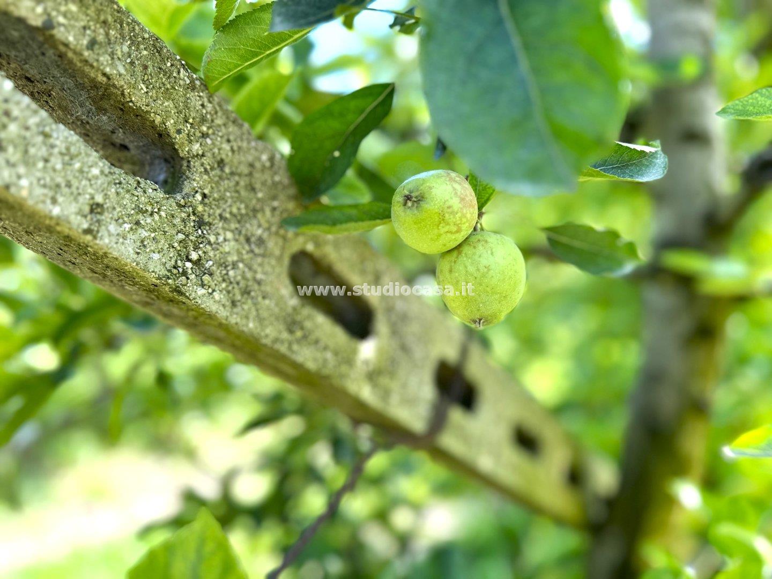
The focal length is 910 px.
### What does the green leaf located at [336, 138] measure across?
1.2 in

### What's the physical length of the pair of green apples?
2.7 in

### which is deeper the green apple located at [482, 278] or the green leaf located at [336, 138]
the green leaf

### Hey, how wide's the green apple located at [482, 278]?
1.5 in

